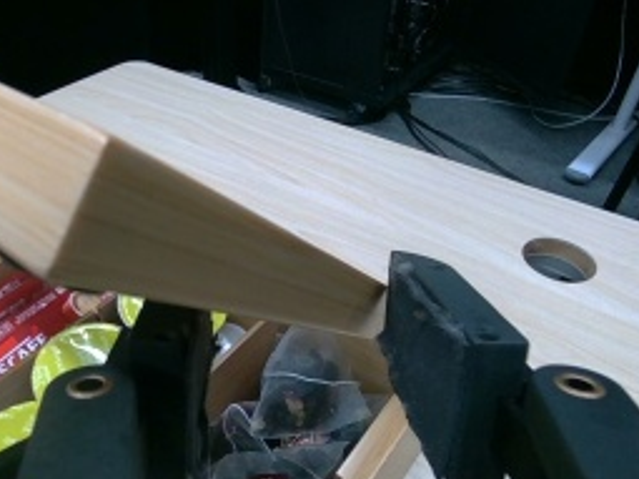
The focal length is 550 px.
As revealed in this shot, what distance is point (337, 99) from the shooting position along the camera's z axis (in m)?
1.864

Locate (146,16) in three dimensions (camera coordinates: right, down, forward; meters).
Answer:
(-0.496, -0.639, 1.525)

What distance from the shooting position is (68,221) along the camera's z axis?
0.143 ft

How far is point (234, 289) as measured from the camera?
68 millimetres

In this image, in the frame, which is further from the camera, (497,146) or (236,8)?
(497,146)

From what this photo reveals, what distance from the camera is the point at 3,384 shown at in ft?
0.732

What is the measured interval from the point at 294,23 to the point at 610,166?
107.3 cm

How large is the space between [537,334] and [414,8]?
68.85 inches

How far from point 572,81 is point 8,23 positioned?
183.1 cm

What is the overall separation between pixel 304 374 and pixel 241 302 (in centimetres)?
17.1

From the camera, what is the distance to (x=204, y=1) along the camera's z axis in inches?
65.94

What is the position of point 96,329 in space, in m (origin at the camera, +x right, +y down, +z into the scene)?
(-0.104, 0.042, 0.241)

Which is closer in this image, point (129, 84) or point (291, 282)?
point (291, 282)

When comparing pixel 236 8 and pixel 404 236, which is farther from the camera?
pixel 236 8

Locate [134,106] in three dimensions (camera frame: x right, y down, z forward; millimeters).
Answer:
(-205, -147, 584)

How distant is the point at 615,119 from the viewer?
1954 mm

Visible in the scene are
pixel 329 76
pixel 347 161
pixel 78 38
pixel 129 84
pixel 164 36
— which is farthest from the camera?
pixel 329 76

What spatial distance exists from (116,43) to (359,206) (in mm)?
1269

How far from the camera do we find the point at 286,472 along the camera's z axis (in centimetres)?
20.2

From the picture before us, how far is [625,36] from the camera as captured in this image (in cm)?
192.1

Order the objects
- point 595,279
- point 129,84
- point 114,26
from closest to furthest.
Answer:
1. point 595,279
2. point 129,84
3. point 114,26

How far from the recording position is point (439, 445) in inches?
3.22

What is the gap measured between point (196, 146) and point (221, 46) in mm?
1338
